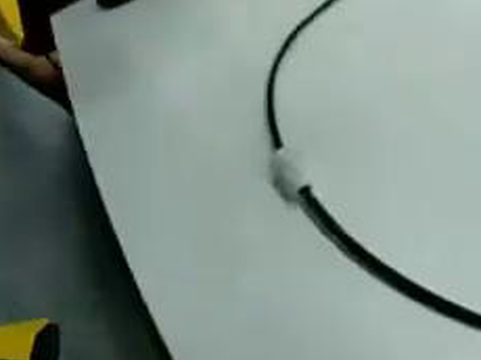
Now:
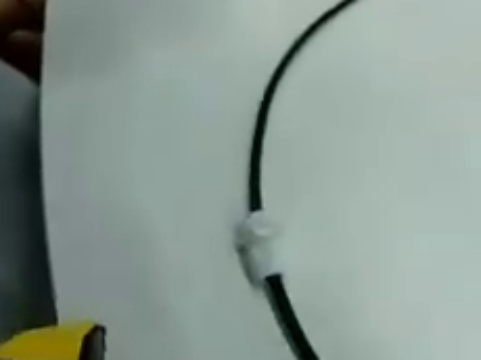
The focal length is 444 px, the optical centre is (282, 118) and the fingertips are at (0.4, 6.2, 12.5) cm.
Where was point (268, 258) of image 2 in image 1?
[298, 176]
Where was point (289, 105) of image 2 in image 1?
[289, 83]
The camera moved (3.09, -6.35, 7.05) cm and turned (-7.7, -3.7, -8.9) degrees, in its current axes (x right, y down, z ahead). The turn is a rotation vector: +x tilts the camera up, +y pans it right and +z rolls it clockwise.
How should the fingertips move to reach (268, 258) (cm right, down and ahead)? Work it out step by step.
Same point in image 1: (298, 176)
Lens distortion: small
Without the rotation = (298, 176) rotated by (7.7, 3.7, 8.9) degrees = (322, 120)
Shift in y = 120 - 258 = -138 px
Pixels from centre = 120 - 118 = 2 px
Depth = (focal length · move down - pixels from centre · move ahead) / shift = (444 · (-6.35) - 2 · 7.05) / (-138) = (-2819.4 - 14.1) / (-138) = -2833.5 / (-138) = 20.5 cm
Right of the camera ≈ -0.6 cm
Down from the camera ≈ 6.7 cm
From the fingertips = (right, down, depth) - fingertips = (-0.6, 6.7, 20.5) - (0.4, 6.2, 12.5) = (-1.0, 0.5, 8.0) cm
If I closed now, would that point be between the fingertips? no
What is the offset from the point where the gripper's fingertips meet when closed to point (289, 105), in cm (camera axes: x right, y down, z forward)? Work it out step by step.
Same point in image 1: (289, 83)
Lens distortion: small
Without the rotation = (289, 83) rotated by (7.7, 3.7, 8.9) degrees = (328, 26)
Shift in y = 26 - 105 = -79 px
Pixels from centre = 26 - 118 = -92 px
Depth = (focal length · move down - pixels from centre · move ahead) / shift = (444 · (-6.35) - (-92) · 7.05) / (-79) = (-2819.4 - (-648.6)) / (-79) = -2170.8 / (-79) = 27.5 cm
Right of the camera = (x - centre x) · depth / focal length = (289 - 282) · 27.5 / 444 = 0.4 cm
Down from the camera = (y - centre y) · depth / focal length = (105 - 118) · 27.5 / 444 = -0.8 cm
From the fingertips = (right, down, depth) - fingertips = (0.4, -0.8, 27.5) - (0.4, 6.2, 12.5) = (0.0, -7.0, 15.0) cm
If I closed now, would that point be between the fingertips? no
